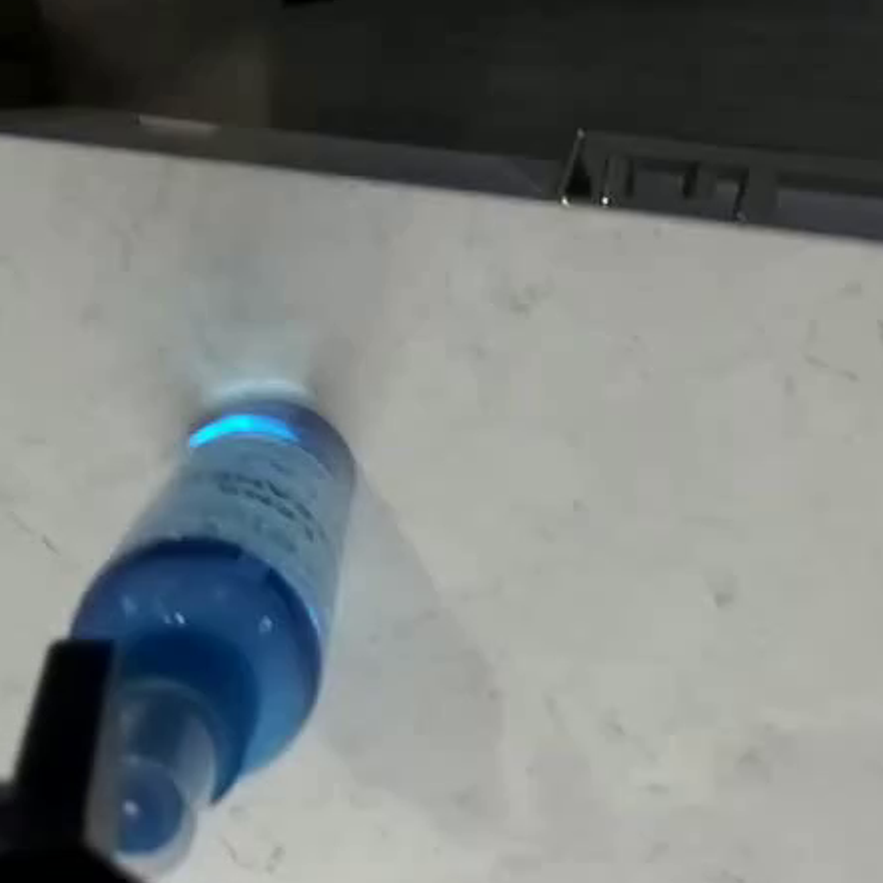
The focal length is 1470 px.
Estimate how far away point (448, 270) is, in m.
0.38
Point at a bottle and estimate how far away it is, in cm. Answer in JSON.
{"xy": [208, 600], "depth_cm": 25.1}
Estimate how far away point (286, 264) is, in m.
0.38
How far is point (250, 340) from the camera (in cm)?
39.0
